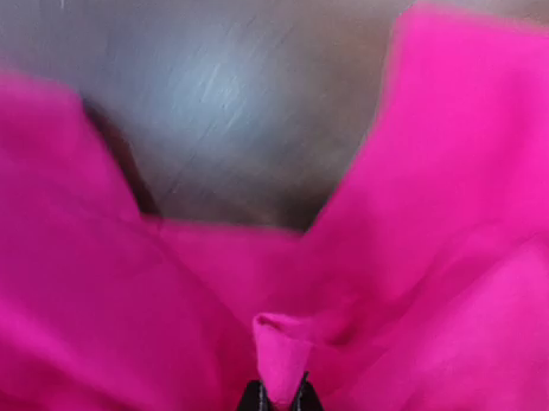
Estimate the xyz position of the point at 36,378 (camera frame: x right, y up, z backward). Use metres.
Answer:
(-0.093, -0.069, -0.129)

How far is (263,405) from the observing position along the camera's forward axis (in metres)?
0.082

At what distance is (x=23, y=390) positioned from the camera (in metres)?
0.125

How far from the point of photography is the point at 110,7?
0.749ft

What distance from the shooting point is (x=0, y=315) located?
0.431ft

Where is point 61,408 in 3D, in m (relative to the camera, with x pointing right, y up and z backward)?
(-0.080, -0.078, -0.125)

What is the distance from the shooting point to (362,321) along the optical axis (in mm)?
152

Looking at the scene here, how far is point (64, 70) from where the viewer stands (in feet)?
0.759

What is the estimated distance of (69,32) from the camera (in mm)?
236

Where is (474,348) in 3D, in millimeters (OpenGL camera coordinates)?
(72, -52, -126)

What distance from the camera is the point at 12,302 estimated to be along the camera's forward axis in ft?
0.446

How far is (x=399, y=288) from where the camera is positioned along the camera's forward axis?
5.90 inches
